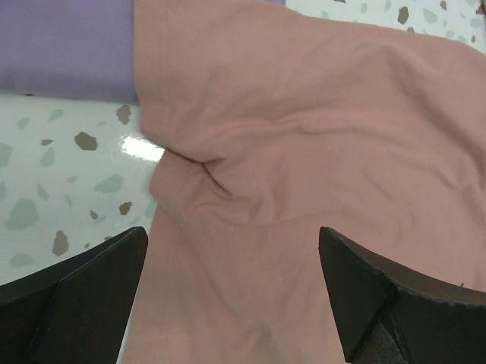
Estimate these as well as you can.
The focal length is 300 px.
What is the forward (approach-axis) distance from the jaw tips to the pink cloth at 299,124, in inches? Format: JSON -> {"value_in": 6}
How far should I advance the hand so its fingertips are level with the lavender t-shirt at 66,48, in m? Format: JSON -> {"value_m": 0.14}
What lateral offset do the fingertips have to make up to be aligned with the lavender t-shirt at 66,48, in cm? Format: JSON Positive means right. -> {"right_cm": -13}
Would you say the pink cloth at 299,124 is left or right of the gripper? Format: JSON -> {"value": "right"}
